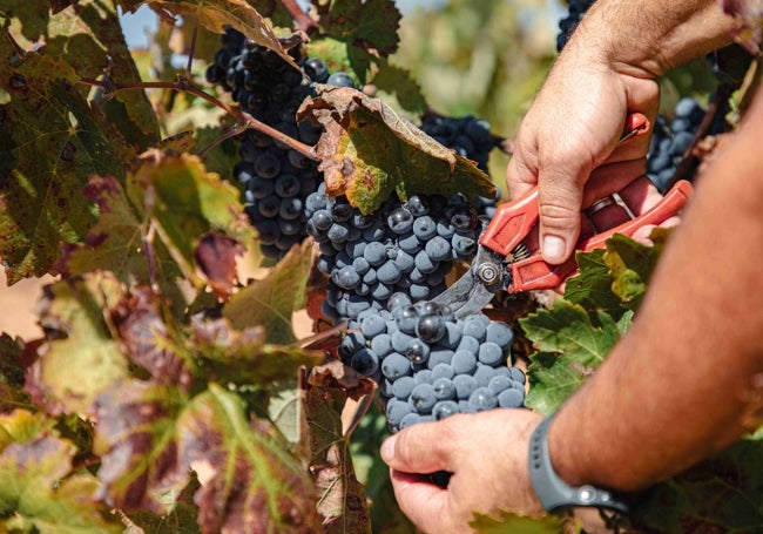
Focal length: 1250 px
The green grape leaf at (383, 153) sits 33.2 in from the camera.
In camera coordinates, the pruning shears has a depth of 34.0 in.
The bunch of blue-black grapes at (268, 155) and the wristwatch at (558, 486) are 14.3 in apart.
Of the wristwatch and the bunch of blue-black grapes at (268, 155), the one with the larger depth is the bunch of blue-black grapes.
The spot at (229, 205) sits 28.9 in from the camera.
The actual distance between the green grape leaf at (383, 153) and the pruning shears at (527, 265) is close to 5.0 in.
